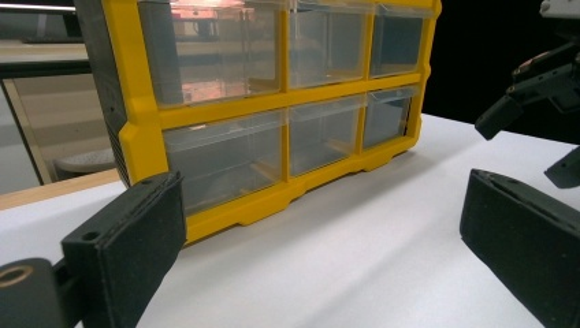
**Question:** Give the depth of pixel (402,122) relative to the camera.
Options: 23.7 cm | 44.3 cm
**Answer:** 44.3 cm

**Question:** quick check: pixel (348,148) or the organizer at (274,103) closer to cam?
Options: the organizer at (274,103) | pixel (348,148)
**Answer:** the organizer at (274,103)

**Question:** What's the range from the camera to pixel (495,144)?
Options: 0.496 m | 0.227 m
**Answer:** 0.496 m

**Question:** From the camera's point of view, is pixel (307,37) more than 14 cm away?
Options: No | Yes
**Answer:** Yes

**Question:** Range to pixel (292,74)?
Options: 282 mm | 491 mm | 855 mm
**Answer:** 282 mm

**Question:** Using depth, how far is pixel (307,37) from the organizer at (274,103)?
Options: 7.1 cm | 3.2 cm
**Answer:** 7.1 cm

